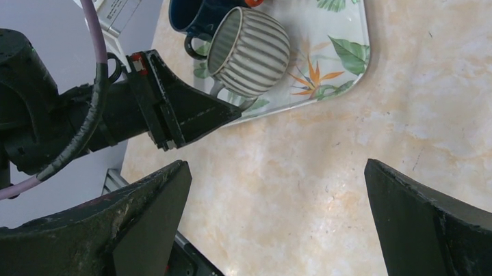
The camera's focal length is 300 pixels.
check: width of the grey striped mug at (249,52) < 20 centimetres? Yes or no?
Yes
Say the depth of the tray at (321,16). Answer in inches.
Roughly 14.2 inches
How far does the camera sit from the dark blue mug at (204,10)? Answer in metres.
Roughly 0.376 metres
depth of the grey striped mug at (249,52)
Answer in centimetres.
Roughly 32.3 centimetres
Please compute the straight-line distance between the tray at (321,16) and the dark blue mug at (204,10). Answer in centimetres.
Roughly 14.9 centimetres
